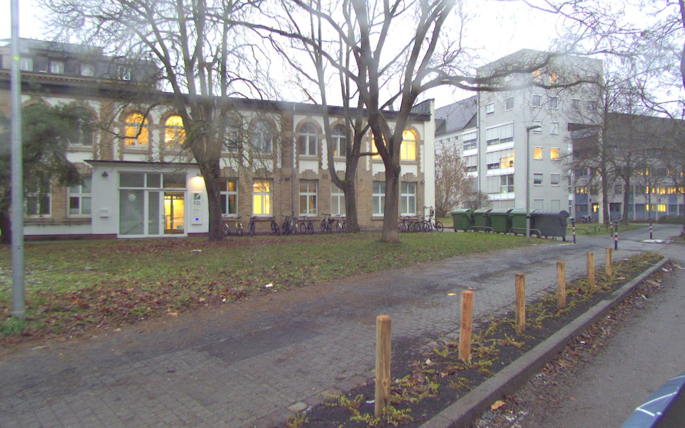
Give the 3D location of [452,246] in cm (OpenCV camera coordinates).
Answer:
(370, 105, 1435)

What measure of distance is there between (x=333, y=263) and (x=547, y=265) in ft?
16.0

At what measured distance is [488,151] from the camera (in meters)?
55.8

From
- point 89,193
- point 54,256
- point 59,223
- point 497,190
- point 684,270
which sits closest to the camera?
point 684,270

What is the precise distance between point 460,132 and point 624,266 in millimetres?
53453

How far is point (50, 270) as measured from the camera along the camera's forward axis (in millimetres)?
9010

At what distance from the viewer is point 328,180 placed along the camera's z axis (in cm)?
2606

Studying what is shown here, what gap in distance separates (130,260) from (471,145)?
5415cm

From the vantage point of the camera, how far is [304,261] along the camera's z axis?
10.2 metres

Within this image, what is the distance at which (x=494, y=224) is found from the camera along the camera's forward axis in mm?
23280

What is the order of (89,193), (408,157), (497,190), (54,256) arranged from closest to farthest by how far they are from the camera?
(54,256) < (89,193) < (408,157) < (497,190)

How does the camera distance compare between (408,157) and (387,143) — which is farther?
(408,157)

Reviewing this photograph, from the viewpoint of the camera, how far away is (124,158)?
21961 mm

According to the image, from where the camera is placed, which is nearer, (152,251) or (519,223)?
(152,251)

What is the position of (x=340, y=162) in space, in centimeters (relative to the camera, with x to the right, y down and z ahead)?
(-13, -320, 2643)

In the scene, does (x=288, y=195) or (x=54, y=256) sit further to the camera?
(x=288, y=195)

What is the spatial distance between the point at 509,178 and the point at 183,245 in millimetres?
46874

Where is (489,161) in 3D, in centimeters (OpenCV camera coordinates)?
(1920, -664, 5562)

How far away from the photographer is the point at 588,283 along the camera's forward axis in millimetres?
7606

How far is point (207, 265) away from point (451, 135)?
5733cm

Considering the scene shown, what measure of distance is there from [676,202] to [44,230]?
296 feet

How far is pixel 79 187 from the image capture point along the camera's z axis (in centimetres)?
2130

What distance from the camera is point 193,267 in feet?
29.4
